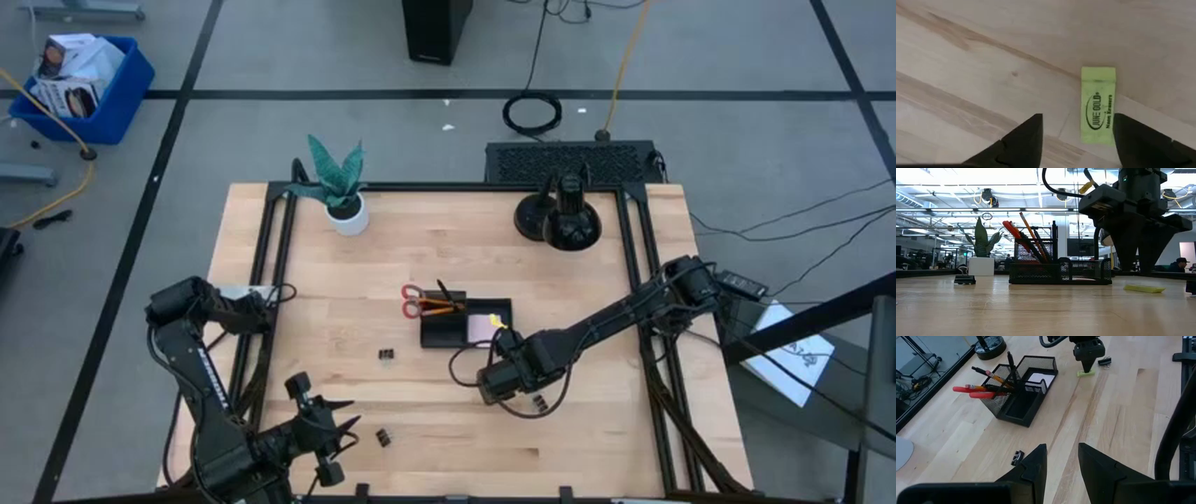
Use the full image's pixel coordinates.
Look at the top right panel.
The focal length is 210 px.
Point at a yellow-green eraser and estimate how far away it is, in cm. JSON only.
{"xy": [1099, 103], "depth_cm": 12.9}
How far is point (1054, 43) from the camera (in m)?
0.12
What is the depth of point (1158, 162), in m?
0.07
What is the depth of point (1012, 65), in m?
0.13
